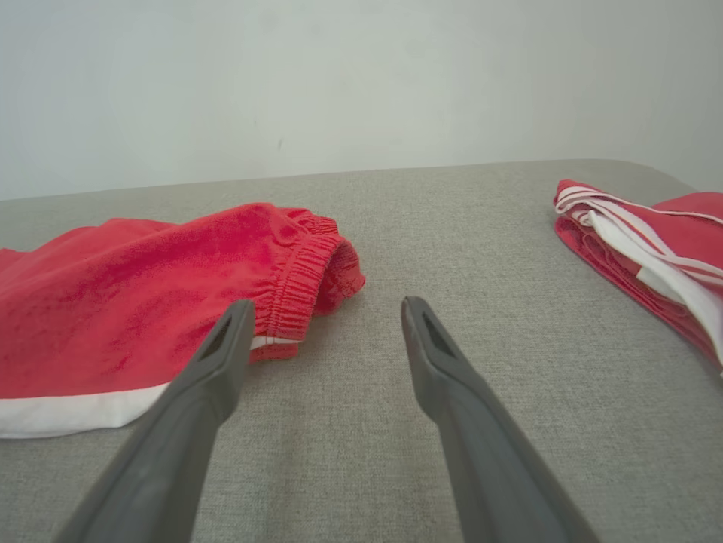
Based on this photo, what's the distance between the garment at pixel (107, 317) and the spot at (702, 418)? (Unit: m)
Around 0.284 m, point to point.

How far is the garment at pixel (107, 317) from where the picture was taken? (Unit: m)
0.175 m or so.

What's the z-distance of the spot at (702, 418) from the camera? (Unit: m)
It's 0.165 m away.

